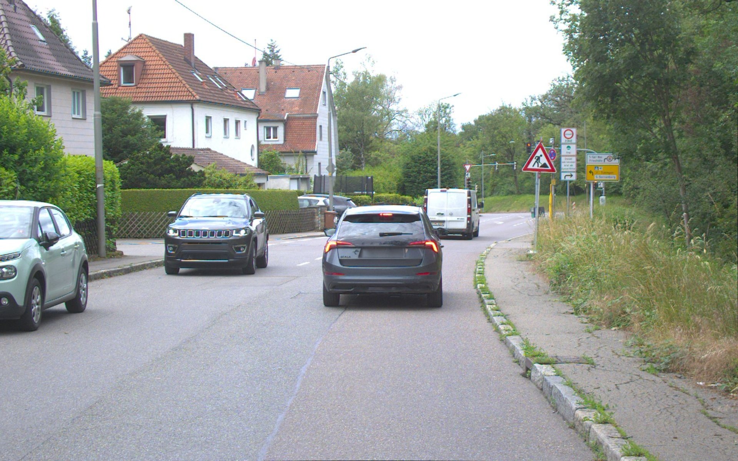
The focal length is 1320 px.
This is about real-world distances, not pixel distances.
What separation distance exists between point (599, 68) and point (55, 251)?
24.6 metres

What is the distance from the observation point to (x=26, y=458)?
7843 mm

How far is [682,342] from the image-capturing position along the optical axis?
11568mm

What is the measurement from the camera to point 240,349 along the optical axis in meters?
13.8

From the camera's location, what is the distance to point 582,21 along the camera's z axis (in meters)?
37.2

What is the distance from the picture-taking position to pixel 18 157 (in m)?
24.8

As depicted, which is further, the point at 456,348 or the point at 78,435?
the point at 456,348

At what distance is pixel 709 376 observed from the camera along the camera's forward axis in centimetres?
1039

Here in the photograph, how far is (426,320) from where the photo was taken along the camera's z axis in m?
17.4

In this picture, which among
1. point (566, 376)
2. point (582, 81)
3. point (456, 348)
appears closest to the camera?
point (566, 376)

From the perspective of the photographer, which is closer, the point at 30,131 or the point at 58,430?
the point at 58,430

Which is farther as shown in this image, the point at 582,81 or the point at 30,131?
the point at 582,81

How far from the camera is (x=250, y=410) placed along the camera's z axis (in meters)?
9.87

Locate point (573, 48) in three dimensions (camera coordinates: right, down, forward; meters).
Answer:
(6.17, -5.26, 39.24)

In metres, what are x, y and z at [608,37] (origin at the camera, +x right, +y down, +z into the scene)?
(6.81, -5.27, 37.06)

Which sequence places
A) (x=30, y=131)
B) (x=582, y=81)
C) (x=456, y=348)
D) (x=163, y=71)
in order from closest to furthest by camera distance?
(x=456, y=348)
(x=30, y=131)
(x=582, y=81)
(x=163, y=71)

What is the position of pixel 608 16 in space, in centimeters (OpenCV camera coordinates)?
(685, -588, 3725)

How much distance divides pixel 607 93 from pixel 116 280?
1790cm

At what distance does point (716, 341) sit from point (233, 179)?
163 ft

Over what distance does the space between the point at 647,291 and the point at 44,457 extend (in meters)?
8.00

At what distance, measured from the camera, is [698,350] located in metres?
11.1

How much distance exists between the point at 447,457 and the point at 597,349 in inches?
205

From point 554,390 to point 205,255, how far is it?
51.8 feet
